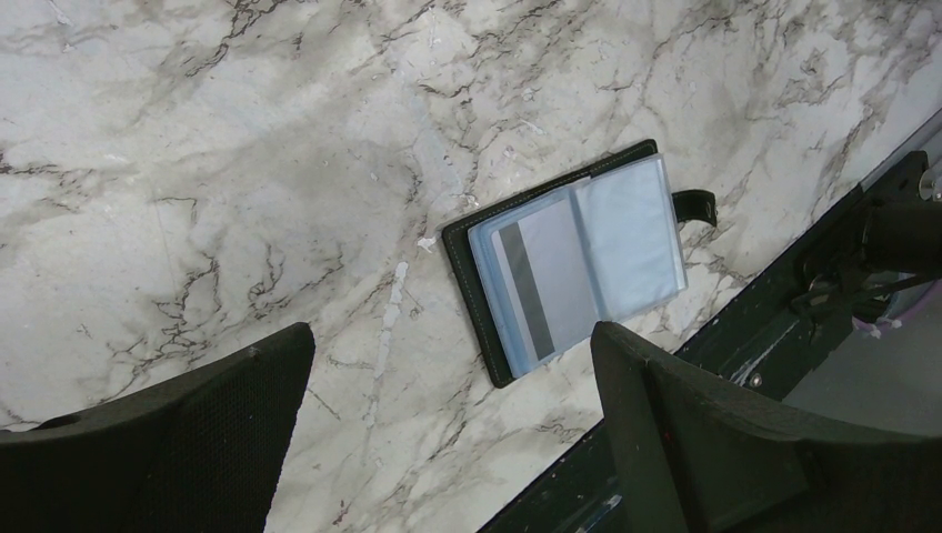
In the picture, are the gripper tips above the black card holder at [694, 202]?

no

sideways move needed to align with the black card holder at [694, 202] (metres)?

0.150 metres right

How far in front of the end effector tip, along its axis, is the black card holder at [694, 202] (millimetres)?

151 millimetres

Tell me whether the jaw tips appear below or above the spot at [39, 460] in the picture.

above

